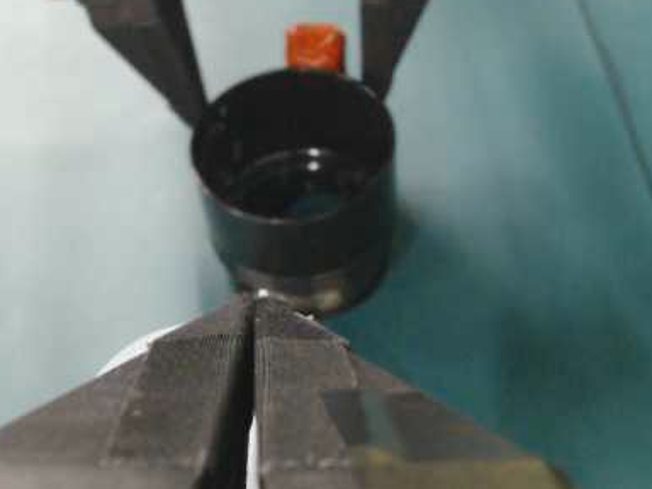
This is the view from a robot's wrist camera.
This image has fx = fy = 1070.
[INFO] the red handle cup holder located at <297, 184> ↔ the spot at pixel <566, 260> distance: 0.110 m
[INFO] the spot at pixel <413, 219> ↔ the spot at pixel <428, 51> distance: 0.098 m
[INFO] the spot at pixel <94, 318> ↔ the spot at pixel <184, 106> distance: 0.094 m
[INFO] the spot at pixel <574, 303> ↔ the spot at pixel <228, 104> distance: 0.148 m
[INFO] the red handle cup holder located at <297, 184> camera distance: 0.431 m
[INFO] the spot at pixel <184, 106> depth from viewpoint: 0.378 m
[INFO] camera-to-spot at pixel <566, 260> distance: 0.413 m
